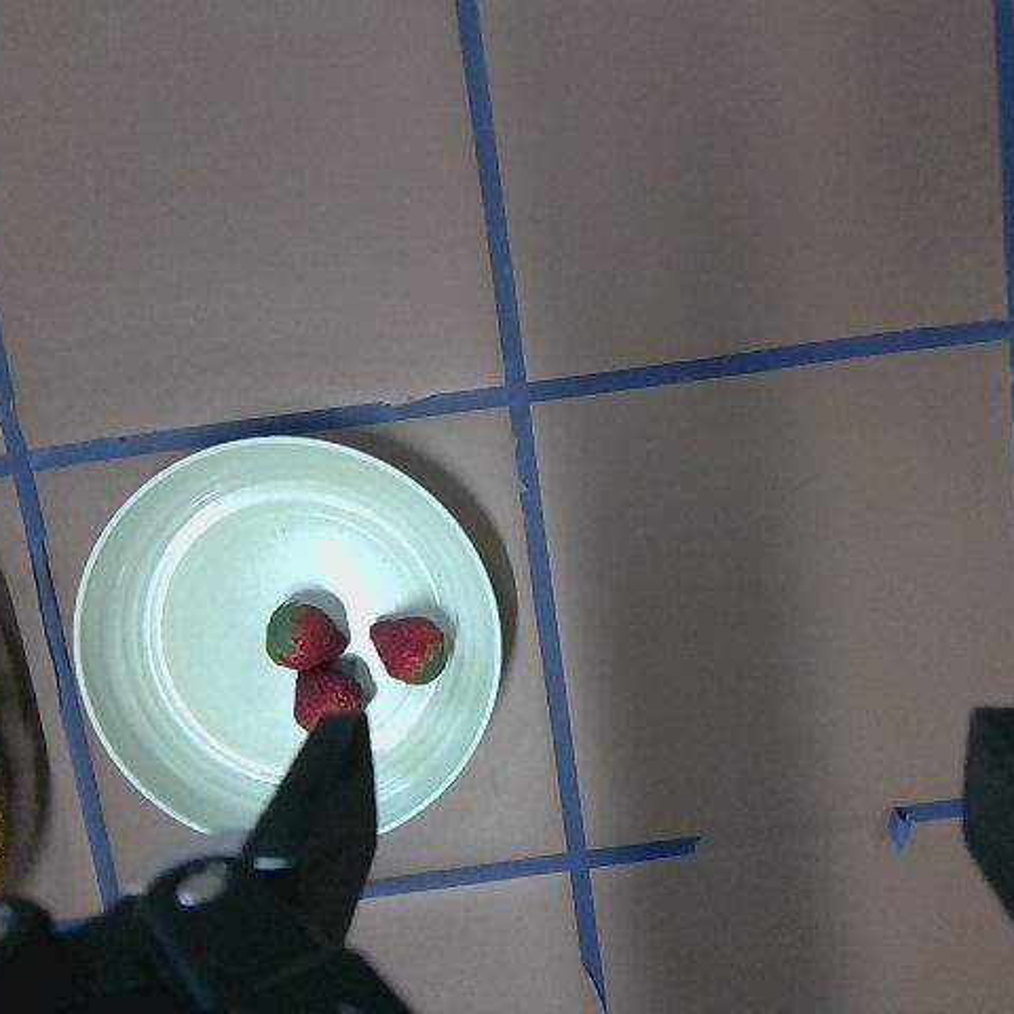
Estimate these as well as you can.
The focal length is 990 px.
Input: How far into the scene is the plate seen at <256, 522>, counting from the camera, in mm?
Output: 465 millimetres.
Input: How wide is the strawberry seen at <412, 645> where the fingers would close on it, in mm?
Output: 31 millimetres.
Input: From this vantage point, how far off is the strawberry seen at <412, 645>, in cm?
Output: 45 centimetres.
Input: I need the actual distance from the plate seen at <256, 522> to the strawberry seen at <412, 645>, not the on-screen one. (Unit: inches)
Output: 4 inches.
